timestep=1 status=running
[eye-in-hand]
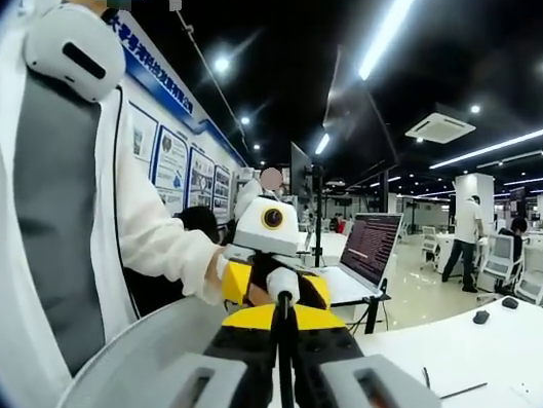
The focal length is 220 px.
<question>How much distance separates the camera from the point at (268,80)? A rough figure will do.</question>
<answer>roughly 2.5 m</answer>
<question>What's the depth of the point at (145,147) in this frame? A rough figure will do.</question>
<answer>roughly 1.8 m</answer>
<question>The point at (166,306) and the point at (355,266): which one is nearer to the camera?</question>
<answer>the point at (166,306)</answer>
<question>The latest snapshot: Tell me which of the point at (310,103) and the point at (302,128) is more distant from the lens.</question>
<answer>the point at (302,128)</answer>
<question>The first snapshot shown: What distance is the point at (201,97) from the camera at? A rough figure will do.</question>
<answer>roughly 2.8 m</answer>
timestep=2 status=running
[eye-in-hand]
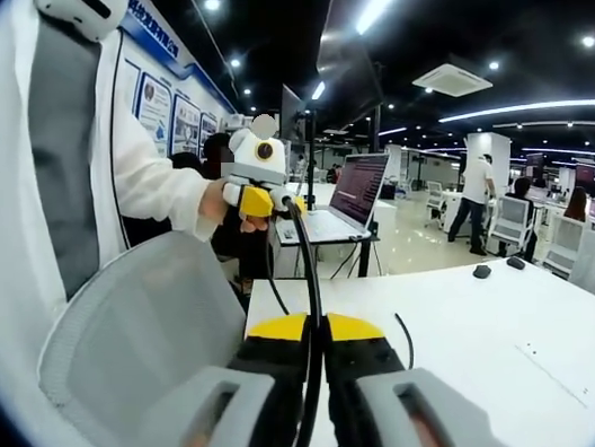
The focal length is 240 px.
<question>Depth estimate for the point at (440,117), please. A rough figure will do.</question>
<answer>roughly 4.3 m</answer>
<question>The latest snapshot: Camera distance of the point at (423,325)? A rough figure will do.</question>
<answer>roughly 0.5 m</answer>
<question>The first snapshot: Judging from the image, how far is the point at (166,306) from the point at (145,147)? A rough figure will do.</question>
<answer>roughly 2.0 m</answer>
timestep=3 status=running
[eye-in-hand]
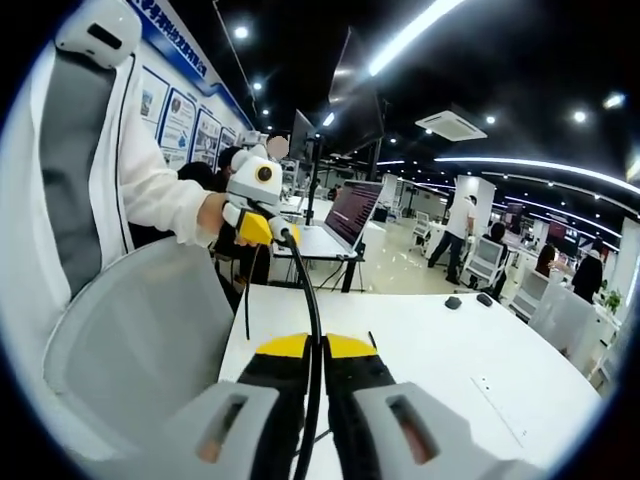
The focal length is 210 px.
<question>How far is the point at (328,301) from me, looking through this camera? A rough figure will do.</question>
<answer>roughly 0.6 m</answer>
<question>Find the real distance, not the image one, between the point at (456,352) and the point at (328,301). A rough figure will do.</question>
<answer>roughly 0.4 m</answer>
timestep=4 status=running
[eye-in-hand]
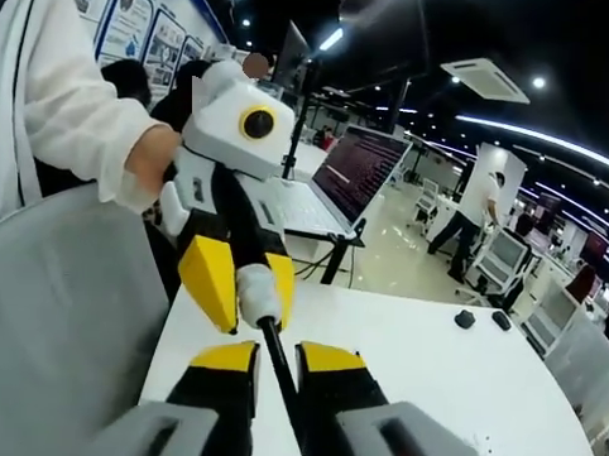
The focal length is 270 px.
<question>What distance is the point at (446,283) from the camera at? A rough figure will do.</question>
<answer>roughly 2.9 m</answer>
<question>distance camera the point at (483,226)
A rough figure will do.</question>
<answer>roughly 2.9 m</answer>
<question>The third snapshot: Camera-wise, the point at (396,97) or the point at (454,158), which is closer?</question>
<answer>the point at (396,97)</answer>
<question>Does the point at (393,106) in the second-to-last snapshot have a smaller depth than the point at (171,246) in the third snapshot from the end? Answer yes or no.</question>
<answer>no</answer>
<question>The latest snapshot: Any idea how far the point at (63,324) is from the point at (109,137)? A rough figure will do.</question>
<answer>roughly 0.2 m</answer>
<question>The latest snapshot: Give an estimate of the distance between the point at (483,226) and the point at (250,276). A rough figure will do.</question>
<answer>roughly 3.7 m</answer>
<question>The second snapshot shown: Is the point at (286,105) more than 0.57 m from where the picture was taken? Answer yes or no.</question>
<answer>yes</answer>
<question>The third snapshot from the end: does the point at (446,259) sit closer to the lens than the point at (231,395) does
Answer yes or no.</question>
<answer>no</answer>
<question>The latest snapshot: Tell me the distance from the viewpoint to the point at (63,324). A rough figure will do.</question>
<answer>roughly 0.2 m</answer>
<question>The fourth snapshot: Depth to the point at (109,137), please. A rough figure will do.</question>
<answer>roughly 0.2 m</answer>
